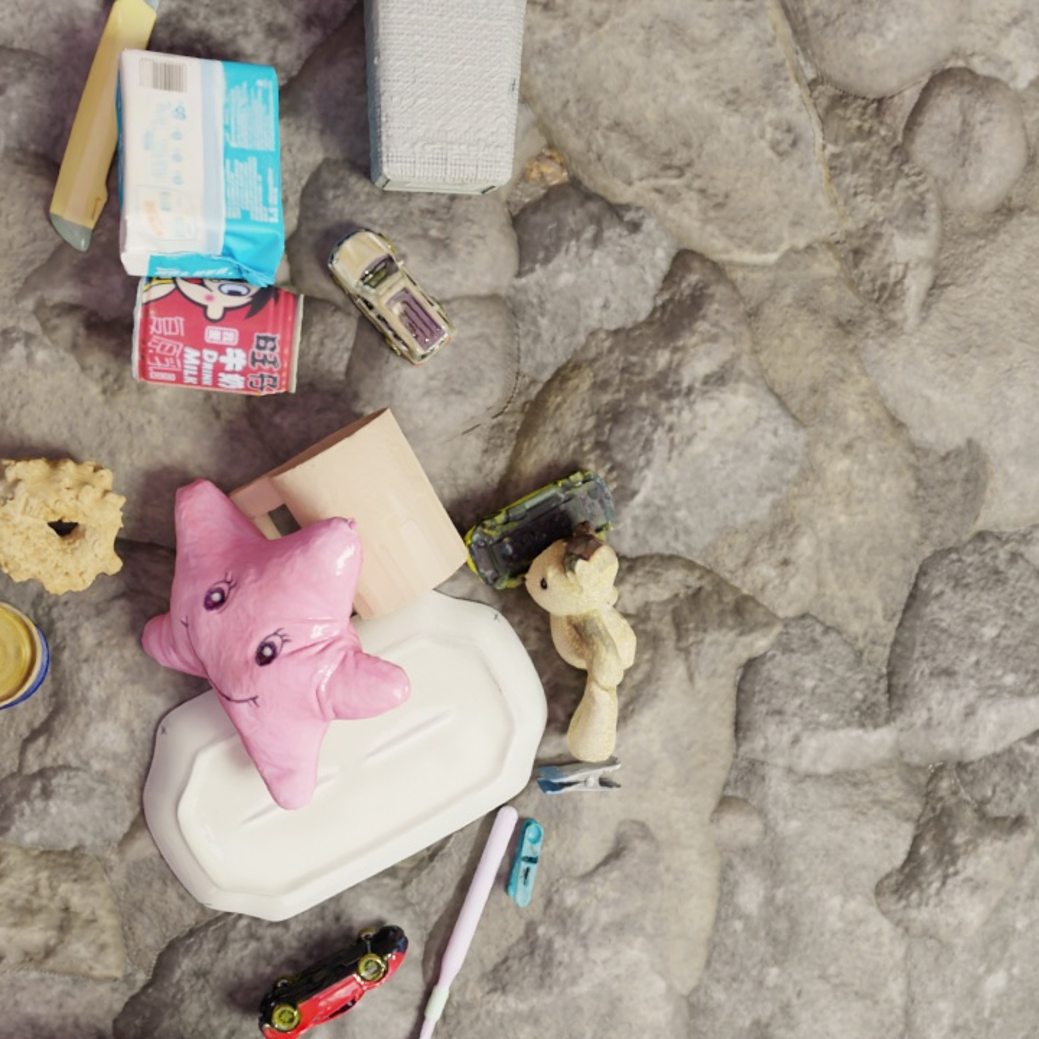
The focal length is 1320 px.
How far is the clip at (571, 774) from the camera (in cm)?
87.9
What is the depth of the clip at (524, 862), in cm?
88.0
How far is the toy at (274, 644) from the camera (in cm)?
77.4
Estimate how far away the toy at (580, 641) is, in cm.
83.7
